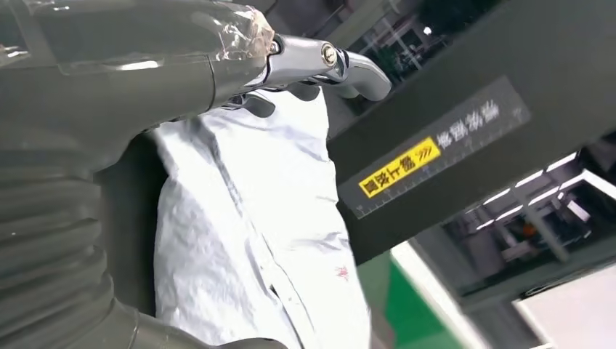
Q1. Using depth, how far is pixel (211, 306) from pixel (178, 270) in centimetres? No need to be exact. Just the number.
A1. 3

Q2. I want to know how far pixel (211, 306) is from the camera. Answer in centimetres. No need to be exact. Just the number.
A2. 21

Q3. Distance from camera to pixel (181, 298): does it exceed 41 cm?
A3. Nope.

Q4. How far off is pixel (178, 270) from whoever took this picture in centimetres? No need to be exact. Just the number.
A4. 22

